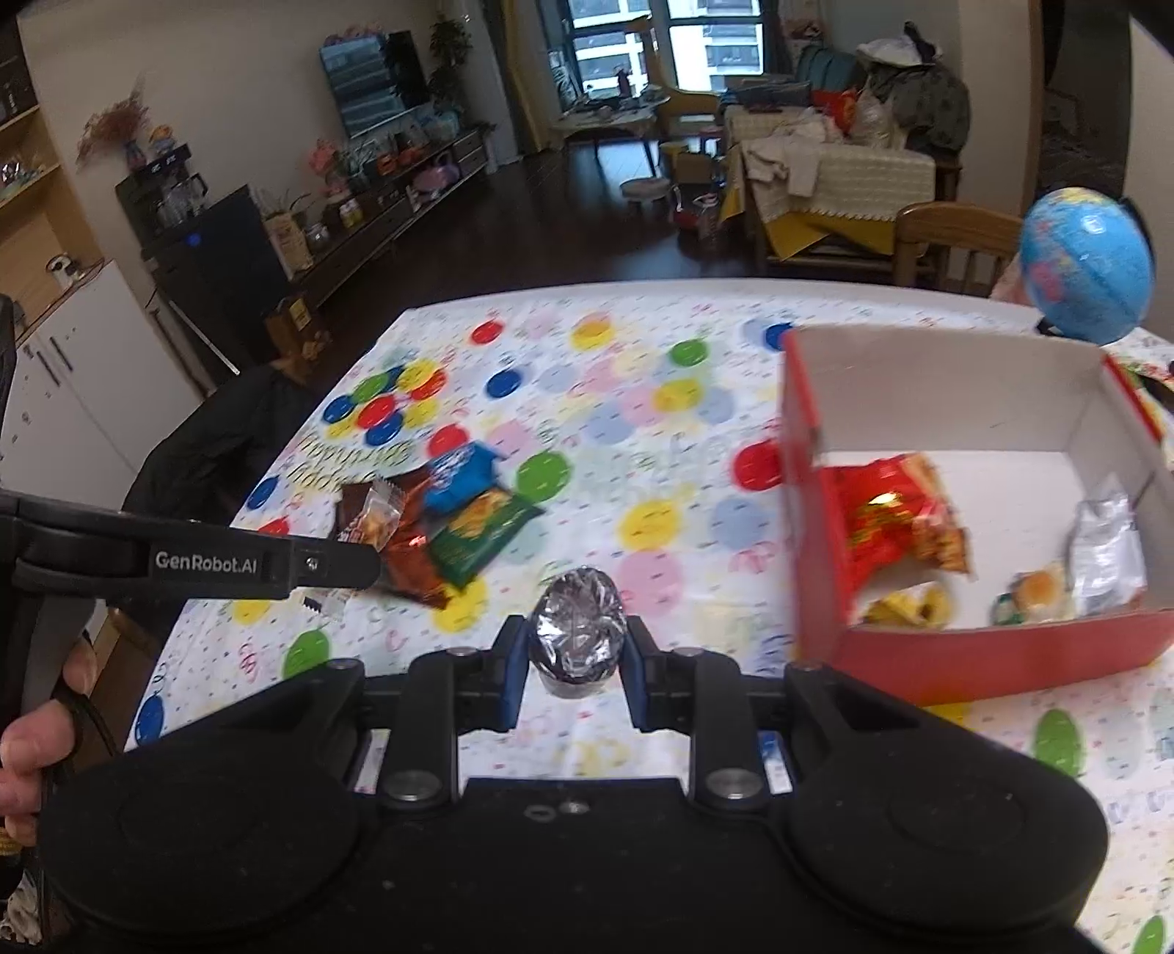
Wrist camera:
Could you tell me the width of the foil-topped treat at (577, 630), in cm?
2.4 centimetres
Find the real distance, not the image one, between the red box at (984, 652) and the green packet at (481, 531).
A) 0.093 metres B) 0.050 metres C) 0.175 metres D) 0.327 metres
D)
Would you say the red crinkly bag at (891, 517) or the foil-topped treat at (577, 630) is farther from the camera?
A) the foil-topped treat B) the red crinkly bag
B)
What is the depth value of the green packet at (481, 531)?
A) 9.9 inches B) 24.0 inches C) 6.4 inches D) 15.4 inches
D)
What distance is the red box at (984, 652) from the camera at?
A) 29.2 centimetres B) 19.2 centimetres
B)
